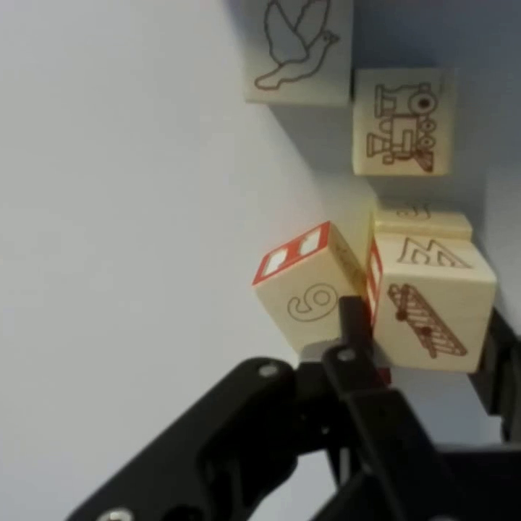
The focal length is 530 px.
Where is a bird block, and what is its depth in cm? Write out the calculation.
Pixel: (297, 30)
Edge pixels: (244, 52), (351, 52)
Span in pixels = 351 − 244 = 107 px
Actual span ≈ 2.9 cm
Depth = focal length × actual span ÷ span in pixels = 530 × 2.9 ÷ 107 = 14.4 cm
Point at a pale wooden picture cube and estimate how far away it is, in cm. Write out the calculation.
Pixel: (404, 96)
Edge pixels: (403, 174), (405, 69)
Span in pixels = √((405 − 403)² + (174 − 69)²) = 105 px
Actual span ≈ 3.0 cm
Depth = focal length × actual span ÷ span in pixels = 530 × 3.0 ÷ 105 = 15.1 cm
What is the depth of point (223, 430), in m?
0.10
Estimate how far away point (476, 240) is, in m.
0.20
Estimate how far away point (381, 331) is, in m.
0.15
